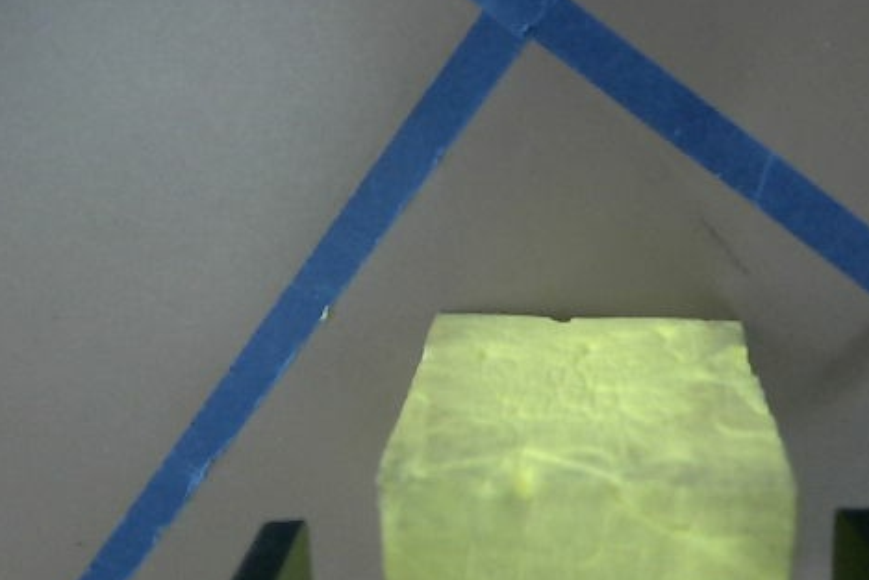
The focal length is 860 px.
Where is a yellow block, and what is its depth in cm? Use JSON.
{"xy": [580, 482], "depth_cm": 11.9}
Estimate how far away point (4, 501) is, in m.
0.207
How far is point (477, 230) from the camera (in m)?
0.172
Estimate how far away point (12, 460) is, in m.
0.203
